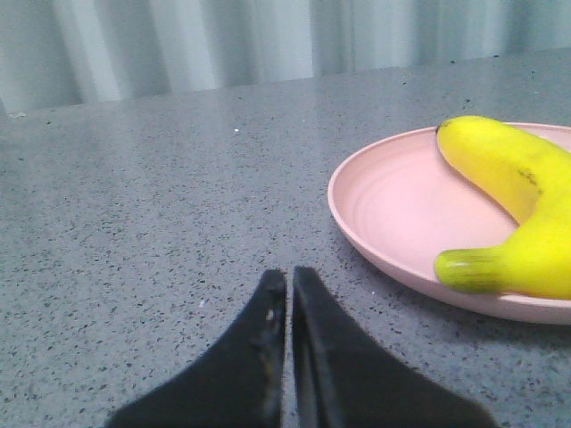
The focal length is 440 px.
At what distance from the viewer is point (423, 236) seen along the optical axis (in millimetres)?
258

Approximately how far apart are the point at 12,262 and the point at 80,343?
10.8 centimetres

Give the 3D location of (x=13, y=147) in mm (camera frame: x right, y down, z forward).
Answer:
(-306, -55, 499)

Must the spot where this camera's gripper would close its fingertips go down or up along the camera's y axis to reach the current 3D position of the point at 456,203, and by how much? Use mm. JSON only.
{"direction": "up", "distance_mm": 28}

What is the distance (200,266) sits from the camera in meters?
0.259

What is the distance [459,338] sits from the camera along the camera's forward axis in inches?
7.62

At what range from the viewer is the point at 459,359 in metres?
0.184

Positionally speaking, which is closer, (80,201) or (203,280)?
(203,280)

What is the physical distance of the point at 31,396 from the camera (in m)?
0.188

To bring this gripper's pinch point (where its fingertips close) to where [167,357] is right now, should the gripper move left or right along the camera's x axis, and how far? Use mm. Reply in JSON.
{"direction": "left", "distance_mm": 53}

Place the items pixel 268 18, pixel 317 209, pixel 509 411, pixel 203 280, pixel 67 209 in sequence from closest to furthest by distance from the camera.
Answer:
1. pixel 509 411
2. pixel 203 280
3. pixel 317 209
4. pixel 67 209
5. pixel 268 18

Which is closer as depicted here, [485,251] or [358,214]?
[485,251]

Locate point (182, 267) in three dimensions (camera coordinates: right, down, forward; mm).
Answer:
(-61, 42, 260)

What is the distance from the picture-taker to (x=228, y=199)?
13.18 inches

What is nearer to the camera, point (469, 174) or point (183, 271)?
point (183, 271)

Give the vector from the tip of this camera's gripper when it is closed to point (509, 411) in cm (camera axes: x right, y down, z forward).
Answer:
(8.2, 4.5, 4.5)

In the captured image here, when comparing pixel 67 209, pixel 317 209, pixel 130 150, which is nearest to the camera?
pixel 317 209

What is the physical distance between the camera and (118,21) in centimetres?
63.4

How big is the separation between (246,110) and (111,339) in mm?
384

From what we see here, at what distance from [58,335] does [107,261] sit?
61 millimetres

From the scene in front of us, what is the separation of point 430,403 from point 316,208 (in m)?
0.254

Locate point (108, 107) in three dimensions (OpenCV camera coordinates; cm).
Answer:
(-25.2, -12.6, 62.7)

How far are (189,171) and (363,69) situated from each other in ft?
1.274

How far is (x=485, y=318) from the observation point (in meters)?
0.202

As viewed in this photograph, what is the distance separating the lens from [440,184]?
31.1cm

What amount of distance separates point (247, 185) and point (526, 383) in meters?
0.236

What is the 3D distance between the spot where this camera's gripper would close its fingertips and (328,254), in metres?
0.143
